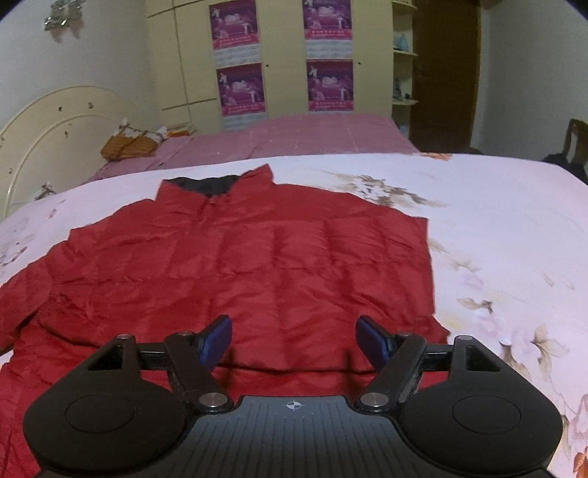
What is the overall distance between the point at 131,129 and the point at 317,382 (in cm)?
200.9

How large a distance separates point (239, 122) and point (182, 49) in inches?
33.98

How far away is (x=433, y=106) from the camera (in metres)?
2.332

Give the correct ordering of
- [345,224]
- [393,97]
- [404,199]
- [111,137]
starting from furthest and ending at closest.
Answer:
[393,97]
[111,137]
[404,199]
[345,224]

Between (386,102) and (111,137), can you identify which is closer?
(111,137)

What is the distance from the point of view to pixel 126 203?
17.95 inches

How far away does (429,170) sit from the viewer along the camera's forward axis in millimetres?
467

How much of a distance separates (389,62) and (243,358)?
95.91 inches

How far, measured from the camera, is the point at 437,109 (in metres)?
2.347

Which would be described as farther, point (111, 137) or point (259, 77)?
point (259, 77)

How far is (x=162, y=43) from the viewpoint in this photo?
1613mm

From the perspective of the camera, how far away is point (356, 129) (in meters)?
1.503

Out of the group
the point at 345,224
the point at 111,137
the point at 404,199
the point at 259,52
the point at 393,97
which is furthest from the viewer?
the point at 393,97

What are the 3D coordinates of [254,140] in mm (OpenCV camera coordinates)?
(-231, -639, 1433)

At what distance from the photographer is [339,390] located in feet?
0.549

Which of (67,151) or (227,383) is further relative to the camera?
(67,151)

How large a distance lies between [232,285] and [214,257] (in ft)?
0.158

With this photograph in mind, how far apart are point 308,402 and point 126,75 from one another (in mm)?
2311

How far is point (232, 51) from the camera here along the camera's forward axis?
1750 mm

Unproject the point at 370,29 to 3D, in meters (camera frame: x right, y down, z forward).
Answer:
(0.596, -1.796, 1.596)

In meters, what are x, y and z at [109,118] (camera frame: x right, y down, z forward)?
(-1.236, -0.911, 1.371)

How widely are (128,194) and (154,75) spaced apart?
6.931 ft

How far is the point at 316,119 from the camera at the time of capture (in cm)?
171.9
